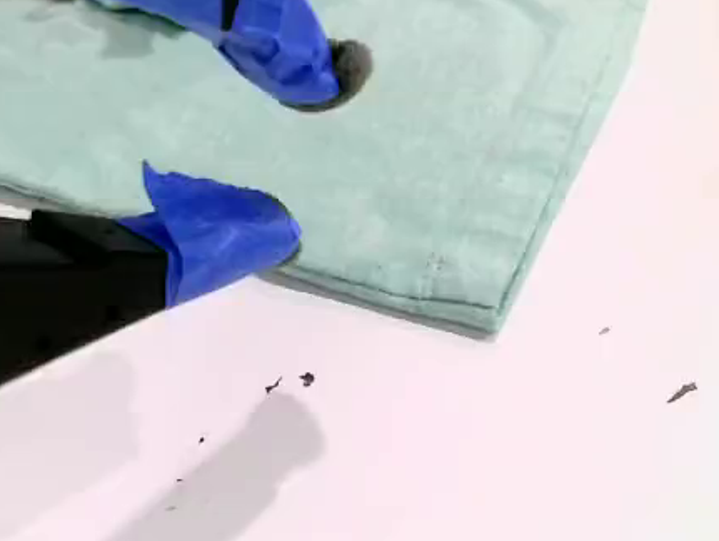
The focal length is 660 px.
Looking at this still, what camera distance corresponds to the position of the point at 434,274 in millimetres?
250

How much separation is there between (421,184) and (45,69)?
0.202m

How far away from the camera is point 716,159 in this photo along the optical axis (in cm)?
27.0

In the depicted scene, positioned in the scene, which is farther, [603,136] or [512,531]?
[603,136]

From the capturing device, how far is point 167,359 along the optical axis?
0.790 feet

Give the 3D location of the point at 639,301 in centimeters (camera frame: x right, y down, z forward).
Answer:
(10.0, 1.1, 23.9)

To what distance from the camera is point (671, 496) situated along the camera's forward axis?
0.202 meters

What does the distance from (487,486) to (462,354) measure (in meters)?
0.046

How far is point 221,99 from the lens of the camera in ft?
0.997

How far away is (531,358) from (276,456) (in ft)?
0.306

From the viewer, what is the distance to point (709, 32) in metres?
0.308

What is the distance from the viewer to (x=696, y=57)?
0.987 ft

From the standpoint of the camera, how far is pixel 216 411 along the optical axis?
0.749ft

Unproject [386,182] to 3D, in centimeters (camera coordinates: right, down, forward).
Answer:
(1.1, -3.6, 27.3)

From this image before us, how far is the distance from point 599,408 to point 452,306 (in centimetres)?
6.0

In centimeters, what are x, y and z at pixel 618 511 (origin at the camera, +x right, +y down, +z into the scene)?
(7.8, 7.2, 20.1)

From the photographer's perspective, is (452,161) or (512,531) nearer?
(512,531)

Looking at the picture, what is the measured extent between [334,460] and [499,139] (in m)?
0.149

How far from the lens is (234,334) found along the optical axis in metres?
0.245

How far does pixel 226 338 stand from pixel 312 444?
0.053 m
